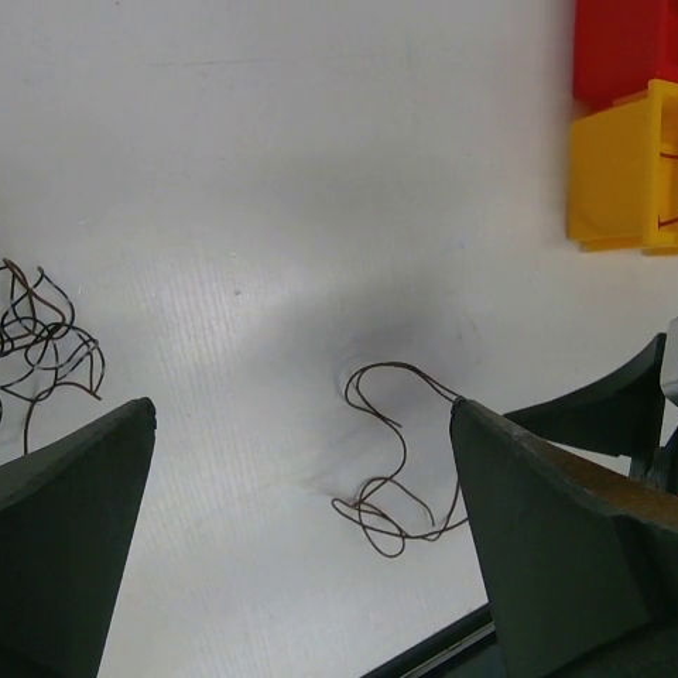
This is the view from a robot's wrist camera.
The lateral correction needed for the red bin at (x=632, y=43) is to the right.
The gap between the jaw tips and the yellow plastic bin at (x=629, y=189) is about 401 millimeters.
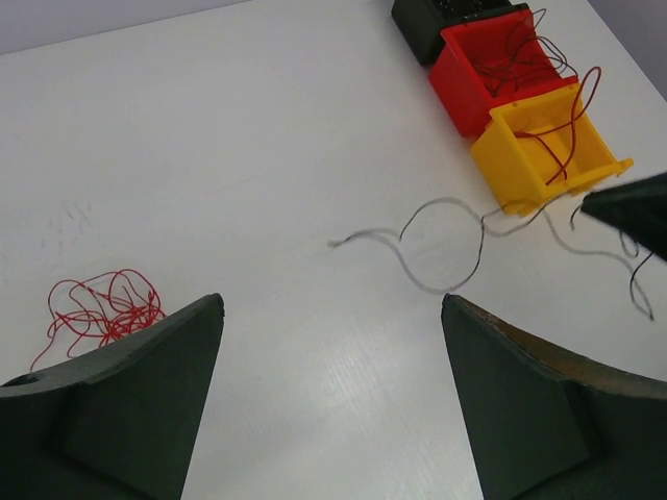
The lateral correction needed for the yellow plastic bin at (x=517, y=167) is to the right.
